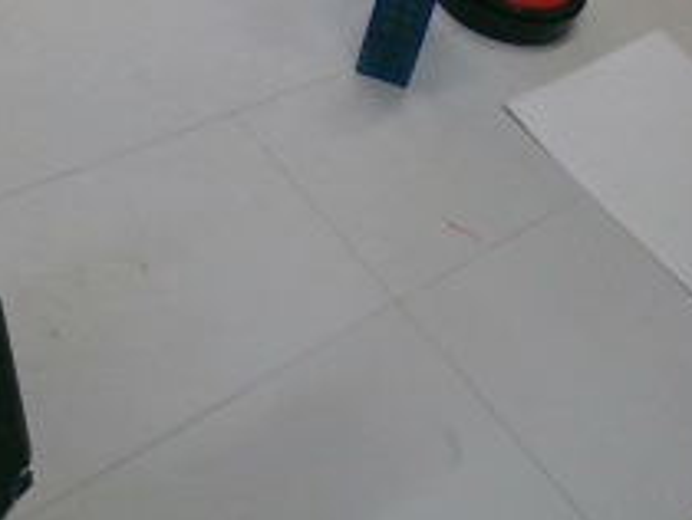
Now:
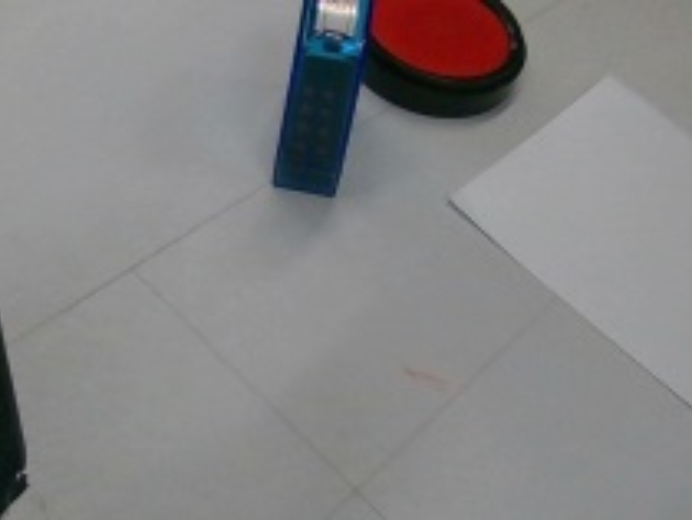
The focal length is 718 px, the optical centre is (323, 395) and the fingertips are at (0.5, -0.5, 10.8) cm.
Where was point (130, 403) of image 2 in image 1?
[221, 208]
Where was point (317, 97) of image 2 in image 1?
[402, 5]
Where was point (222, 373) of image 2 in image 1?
[298, 199]
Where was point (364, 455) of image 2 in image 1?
[407, 277]
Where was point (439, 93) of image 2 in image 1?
[507, 18]
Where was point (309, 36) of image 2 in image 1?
out of view
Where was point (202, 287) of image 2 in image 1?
[289, 136]
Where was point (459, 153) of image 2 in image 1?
[518, 71]
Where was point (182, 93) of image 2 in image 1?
out of view
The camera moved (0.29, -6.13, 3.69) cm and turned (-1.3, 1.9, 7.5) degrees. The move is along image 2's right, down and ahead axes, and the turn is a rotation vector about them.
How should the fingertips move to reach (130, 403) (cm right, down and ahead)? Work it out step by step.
In image 1: (221, 208)
Lens distortion: small
Corrected for the turn = (221, 208) rotated by (1.3, -1.9, -7.5) degrees = (171, 206)
Parallax in y = 206 - 403 = -197 px
Pixels from centre = 206 - 395 = -189 px
Depth = (focal length * move down - pixels from centre * move ahead) / parallax = (718 * (-6.13) - (-189) * 3.69) / (-197) = (-4401.34 - (-697.41)) / (-197) = -3703.93 / (-197) = 18.8 cm
Right of the camera = (x - centre x) * depth / focal length = (130 - 323) * 18.8 / 718 = -5.1 cm
Down from the camera = (y - centre y) * depth / focal length = (403 - 395) * 18.8 / 718 = 0.2 cm
From the fingertips = (right, down, depth) - fingertips = (-5.1, 0.2, 18.8) - (0.5, -0.5, 10.8) = (-5.6, 0.7, 8.0) cm
Between the fingers? no
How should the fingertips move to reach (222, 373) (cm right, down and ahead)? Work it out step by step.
In image 1: (298, 199)
Lens distortion: small
Corrected for the turn = (298, 199) rotated by (1.3, -1.9, -7.5) degrees = (247, 188)
Parallax in y = 188 - 373 = -185 px
Pixels from centre = 188 - 395 = -207 px
Depth = (focal length * move down - pixels from centre * move ahead) / parallax = (718 * (-6.13) - (-207) * 3.69) / (-185) = (-4401.34 - (-763.83)) / (-185) = -3637.51 / (-185) = 19.7 cm
Right of the camera = (x - centre x) * depth / focal length = (222 - 323) * 19.7 / 718 = -2.8 cm
Down from the camera = (y - centre y) * depth / focal length = (373 - 395) * 19.7 / 718 = -0.6 cm
From the fingertips = (right, down, depth) - fingertips = (-2.8, -0.6, 19.7) - (0.5, -0.5, 10.8) = (-3.3, -0.1, 8.9) cm
Between the fingers? no
